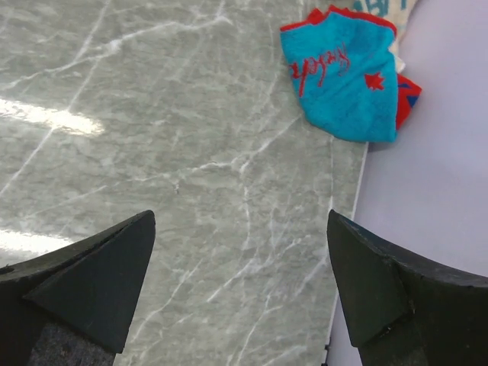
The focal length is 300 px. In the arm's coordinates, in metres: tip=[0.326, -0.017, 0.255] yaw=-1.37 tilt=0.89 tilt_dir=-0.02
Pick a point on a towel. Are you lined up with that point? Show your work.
Towel: at (339, 59)
Going straight down, the gripper lands at: (198, 192)
Gap right in the picture ≈ 0.182 m
Gap up in the picture ≈ 0.177 m
Picture right, in the arm's axes = (cos(yaw), sin(yaw)) = (cos(-1.37), sin(-1.37)) = (0.199, -0.980)
Picture up, in the arm's axes = (-sin(yaw), cos(yaw)) = (0.980, 0.199)
Move = gap right × picture right + gap up × picture up = 0.182 × (0.199, -0.980) + 0.177 × (0.980, 0.199) = (0.210, -0.143) m
New position = tip + move = (0.326, -0.017) + (0.210, -0.143) = (0.536, -0.160) m
Distance to move = √(0.210² + (-0.143)²) = 0.254 m
Lined up (within 0.02 m)? 0.254 ≥ 0.02, so no
